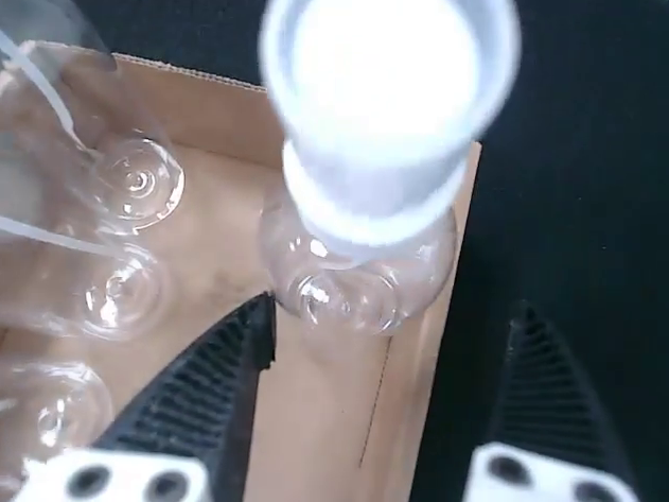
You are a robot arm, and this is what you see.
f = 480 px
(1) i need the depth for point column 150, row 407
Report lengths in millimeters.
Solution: 90mm
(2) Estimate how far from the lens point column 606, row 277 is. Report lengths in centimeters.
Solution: 18.1cm
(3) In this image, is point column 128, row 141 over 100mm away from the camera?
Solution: Yes
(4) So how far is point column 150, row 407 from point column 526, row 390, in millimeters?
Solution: 72mm
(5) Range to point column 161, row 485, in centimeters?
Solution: 7.6cm
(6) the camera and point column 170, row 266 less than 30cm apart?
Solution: Yes
